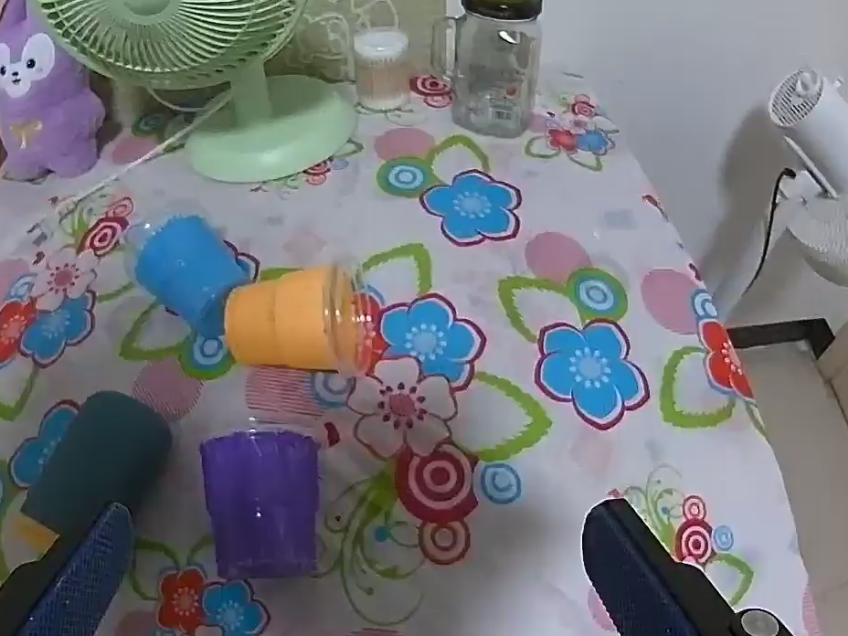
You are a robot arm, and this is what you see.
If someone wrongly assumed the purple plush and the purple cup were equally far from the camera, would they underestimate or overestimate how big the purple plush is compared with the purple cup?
underestimate
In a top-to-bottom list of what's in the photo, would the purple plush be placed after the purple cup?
no
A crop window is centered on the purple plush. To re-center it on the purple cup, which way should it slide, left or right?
right
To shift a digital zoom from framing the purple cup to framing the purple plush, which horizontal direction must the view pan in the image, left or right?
left
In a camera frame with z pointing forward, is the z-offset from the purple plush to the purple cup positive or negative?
negative
